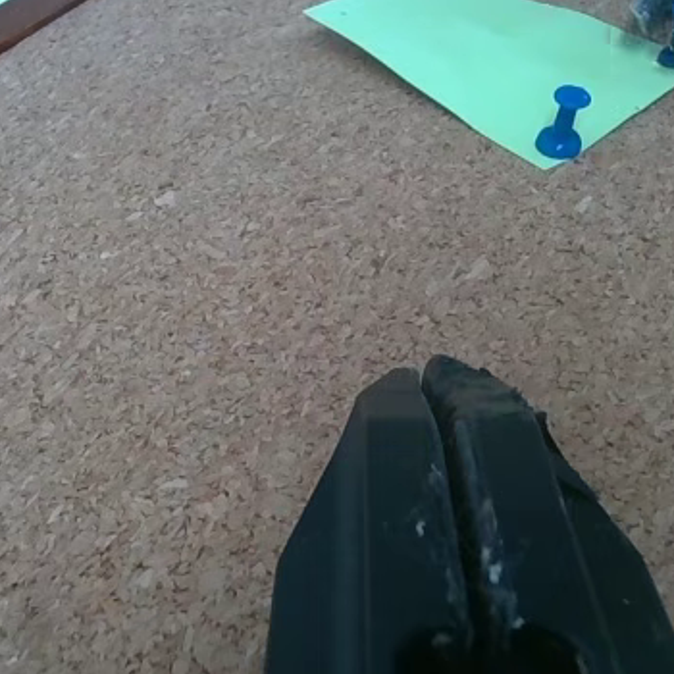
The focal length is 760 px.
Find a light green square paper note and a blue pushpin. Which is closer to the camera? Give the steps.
Light green square paper note: pixel (486, 51), depth ≈ 17.1 cm
Blue pushpin: pixel (559, 143), depth ≈ 14.3 cm
Depths: 14.3 < 17.1
Closer to the camera: blue pushpin
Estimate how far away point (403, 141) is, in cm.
15.1
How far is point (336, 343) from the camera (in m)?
0.117
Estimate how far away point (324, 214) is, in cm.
13.8
